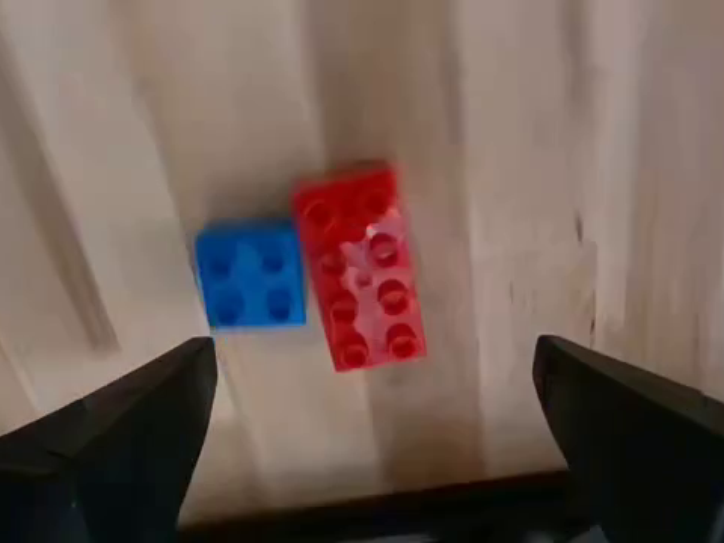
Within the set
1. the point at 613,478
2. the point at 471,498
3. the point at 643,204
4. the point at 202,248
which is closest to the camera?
the point at 613,478

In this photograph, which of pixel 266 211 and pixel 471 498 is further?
pixel 471 498

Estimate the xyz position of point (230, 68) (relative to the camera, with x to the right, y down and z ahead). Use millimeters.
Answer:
(-41, -63, 149)

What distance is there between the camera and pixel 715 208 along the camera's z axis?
0.177 meters

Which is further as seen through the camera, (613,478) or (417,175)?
(417,175)

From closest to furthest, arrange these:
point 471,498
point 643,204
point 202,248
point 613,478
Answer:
point 613,478, point 202,248, point 643,204, point 471,498

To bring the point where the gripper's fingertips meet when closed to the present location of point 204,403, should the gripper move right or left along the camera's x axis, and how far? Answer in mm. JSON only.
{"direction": "left", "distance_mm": 36}

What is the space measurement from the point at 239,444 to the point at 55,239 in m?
0.108

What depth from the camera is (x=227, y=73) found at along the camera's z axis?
15.0 centimetres

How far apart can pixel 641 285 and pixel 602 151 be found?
5.5 cm

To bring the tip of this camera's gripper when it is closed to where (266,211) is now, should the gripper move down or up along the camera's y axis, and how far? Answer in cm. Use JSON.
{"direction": "up", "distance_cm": 3.9}

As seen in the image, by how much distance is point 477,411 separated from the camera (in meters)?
0.204

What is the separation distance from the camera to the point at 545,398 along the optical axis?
10.5 cm

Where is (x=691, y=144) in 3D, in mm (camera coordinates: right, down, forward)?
(109, -42, 168)

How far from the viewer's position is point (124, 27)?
5.62 inches

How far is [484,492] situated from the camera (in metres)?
0.213

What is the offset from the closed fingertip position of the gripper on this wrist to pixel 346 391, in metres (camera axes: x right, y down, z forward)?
(-0.011, 0.029, 0.087)

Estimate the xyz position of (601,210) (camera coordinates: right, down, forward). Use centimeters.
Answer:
(8.2, -2.1, 17.5)

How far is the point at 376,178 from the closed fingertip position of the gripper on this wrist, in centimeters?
6.0

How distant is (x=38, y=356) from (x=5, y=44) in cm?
11.1

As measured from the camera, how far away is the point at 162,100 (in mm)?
151

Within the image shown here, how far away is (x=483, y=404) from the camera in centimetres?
20.2

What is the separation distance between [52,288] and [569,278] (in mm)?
189

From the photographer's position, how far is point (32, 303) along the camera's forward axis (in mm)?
174

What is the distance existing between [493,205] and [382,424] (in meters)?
0.099

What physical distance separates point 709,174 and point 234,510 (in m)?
0.228
